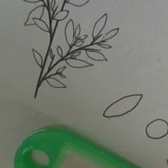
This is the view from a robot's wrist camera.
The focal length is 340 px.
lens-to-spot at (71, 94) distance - 91 mm
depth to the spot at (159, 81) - 87 mm
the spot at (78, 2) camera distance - 87 mm
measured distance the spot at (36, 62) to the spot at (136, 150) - 35 mm
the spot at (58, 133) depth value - 93 mm
